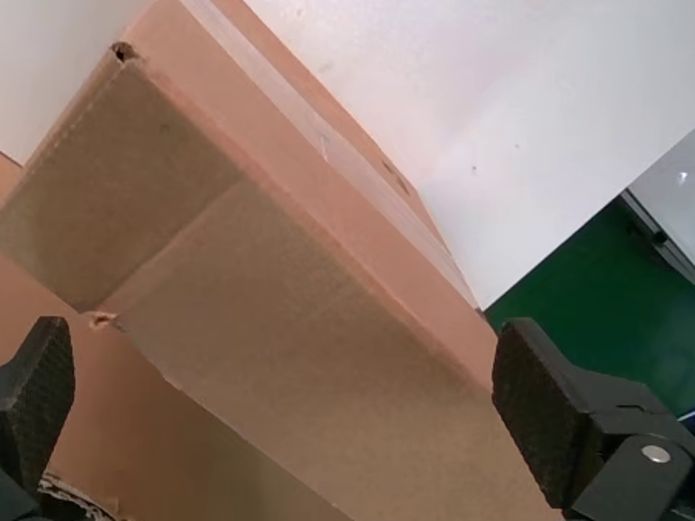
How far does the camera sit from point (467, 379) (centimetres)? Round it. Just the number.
18

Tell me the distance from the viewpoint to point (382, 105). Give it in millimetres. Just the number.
400

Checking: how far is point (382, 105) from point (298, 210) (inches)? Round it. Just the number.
10

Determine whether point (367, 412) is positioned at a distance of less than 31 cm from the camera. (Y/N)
Y.

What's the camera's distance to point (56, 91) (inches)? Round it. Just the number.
14

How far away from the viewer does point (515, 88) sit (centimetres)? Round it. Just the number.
41

